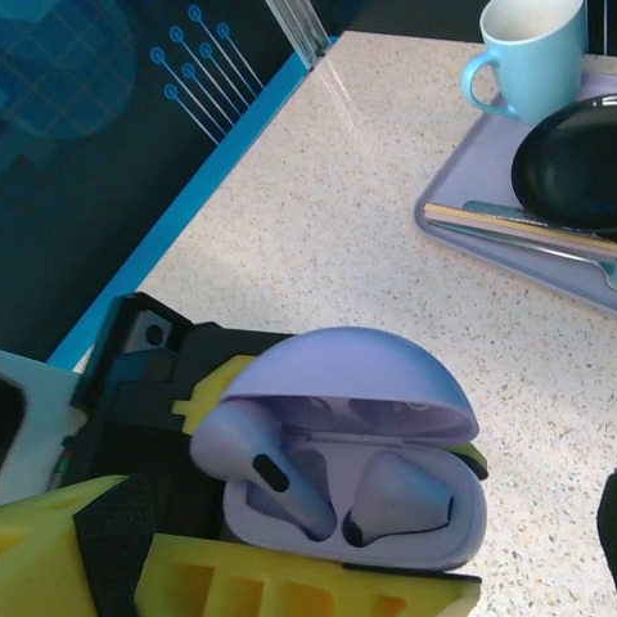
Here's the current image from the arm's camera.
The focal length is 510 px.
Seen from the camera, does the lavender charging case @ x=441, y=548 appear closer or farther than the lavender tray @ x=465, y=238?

closer

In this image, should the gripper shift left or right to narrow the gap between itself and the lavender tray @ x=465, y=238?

right

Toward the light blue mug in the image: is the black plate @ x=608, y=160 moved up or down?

up

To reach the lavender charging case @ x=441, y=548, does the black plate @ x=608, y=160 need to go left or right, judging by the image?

left

